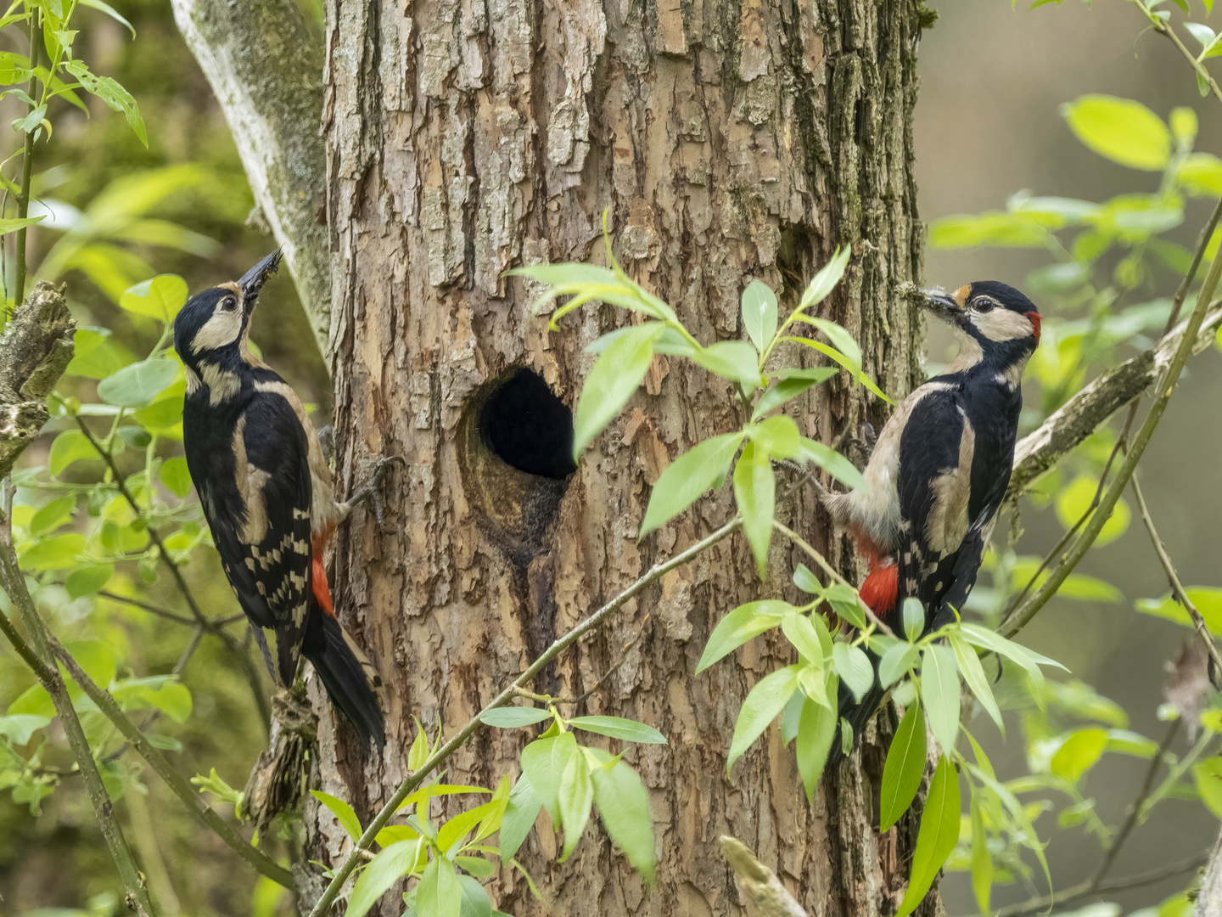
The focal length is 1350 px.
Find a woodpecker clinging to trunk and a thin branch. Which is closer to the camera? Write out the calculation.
Woodpecker clinging to trunk: at (269, 494), depth ≈ 55.7 cm
Thin branch: at (170, 773), depth ≈ 49.9 cm
Depths: 49.9 < 55.7
Closer to the camera: thin branch
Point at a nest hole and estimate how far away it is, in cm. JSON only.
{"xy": [528, 427], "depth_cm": 64.6}
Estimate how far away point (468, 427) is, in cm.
50.2
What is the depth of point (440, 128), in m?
0.500
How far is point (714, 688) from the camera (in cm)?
47.5
